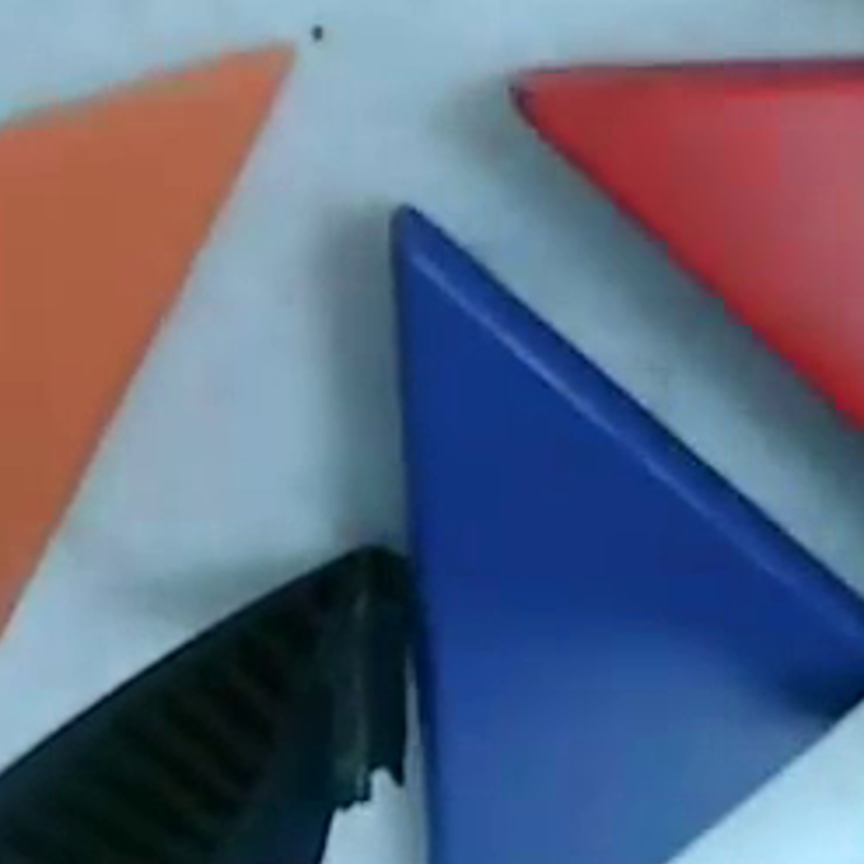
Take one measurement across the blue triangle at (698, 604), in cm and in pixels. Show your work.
Physical span ≈ 2.9 cm
Opposite edges: (430, 620), (856, 595)
Span in the image = sqrt((856 - 430)^2 + (620 - 595)^2) = 427 px
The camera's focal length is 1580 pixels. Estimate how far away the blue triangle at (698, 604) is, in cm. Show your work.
Distance = focal length * physical span / span in the image = 1580 * 2.9 / 427 = 10.7 cm
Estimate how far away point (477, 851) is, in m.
0.114
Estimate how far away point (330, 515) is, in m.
0.110
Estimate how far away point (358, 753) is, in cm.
10.8
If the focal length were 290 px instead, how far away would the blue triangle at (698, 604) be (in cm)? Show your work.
Distance = focal length * physical span / span in the image = 290 * 2.9 / 427 = 2.0 cm
